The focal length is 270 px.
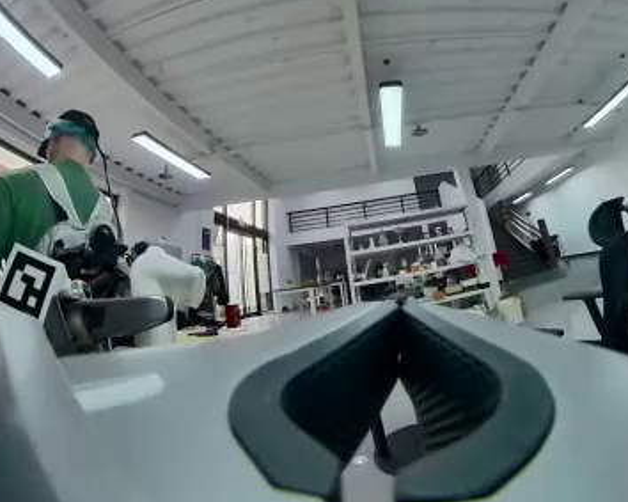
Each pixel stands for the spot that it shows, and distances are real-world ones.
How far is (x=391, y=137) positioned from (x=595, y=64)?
2.650 meters

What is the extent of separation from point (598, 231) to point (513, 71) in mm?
2351

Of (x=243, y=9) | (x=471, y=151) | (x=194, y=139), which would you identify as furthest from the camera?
(x=471, y=151)

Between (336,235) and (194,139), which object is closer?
(194,139)

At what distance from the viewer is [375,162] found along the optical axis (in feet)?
11.900

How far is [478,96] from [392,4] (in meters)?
1.718

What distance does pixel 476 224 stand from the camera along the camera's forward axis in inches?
136.30

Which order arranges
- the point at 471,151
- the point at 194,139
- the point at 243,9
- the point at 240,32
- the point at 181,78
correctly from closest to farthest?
the point at 243,9
the point at 240,32
the point at 181,78
the point at 194,139
the point at 471,151

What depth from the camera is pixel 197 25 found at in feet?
5.014

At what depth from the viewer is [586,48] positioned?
1197mm

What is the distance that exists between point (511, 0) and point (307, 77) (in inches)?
73.68

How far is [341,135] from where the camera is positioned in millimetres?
3202

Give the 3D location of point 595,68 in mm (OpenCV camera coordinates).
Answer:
(3084, -1921, 1404)

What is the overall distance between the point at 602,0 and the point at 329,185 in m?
4.341

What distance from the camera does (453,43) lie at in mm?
1561

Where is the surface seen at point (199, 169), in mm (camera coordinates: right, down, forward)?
(-1432, -914, 3253)

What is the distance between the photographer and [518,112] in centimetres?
225.3

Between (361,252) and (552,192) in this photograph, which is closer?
(361,252)

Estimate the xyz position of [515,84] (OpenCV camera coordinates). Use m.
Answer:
(2.165, -1.789, 1.981)

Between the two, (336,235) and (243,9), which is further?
(336,235)

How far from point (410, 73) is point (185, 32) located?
1.960 meters

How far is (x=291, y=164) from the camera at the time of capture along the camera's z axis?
404.8cm

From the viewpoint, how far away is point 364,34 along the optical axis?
1590mm
